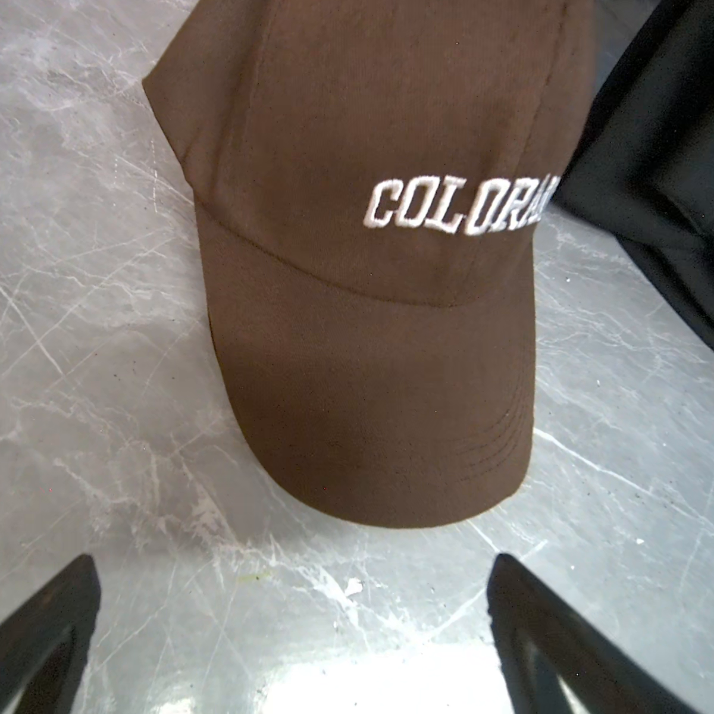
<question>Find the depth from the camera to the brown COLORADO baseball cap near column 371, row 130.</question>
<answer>Approximately 135mm.</answer>
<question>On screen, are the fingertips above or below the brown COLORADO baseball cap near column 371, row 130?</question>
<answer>Below.</answer>
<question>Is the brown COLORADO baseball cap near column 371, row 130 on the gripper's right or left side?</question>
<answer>Right.</answer>
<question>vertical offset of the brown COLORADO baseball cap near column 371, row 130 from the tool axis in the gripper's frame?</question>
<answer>Up 89mm.</answer>
